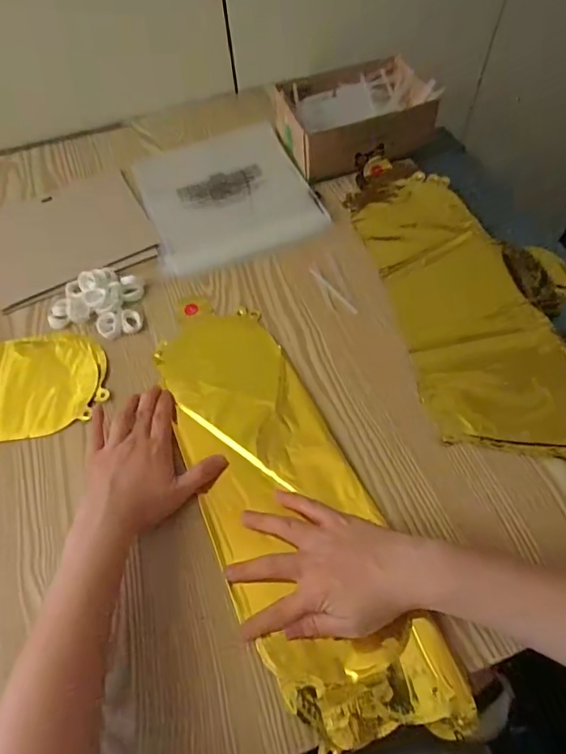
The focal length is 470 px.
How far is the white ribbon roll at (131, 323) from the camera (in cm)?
50.7
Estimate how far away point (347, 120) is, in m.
0.59
